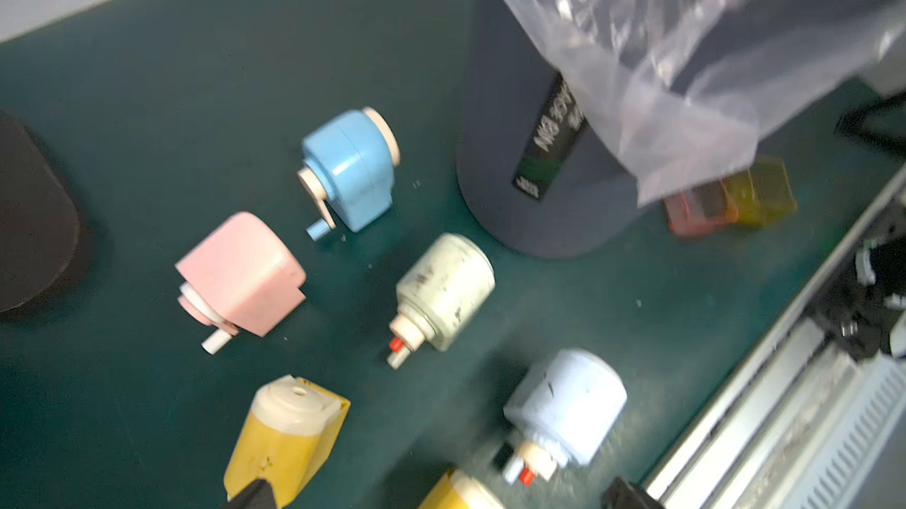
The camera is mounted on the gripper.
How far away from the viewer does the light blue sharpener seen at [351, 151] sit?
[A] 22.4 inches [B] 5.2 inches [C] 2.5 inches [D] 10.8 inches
D
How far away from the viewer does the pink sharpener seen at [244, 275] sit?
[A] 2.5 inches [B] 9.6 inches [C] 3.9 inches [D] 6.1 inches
B
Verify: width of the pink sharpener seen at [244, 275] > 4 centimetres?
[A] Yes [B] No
A
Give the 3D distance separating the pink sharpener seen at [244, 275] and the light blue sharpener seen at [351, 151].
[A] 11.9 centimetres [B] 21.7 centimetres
A
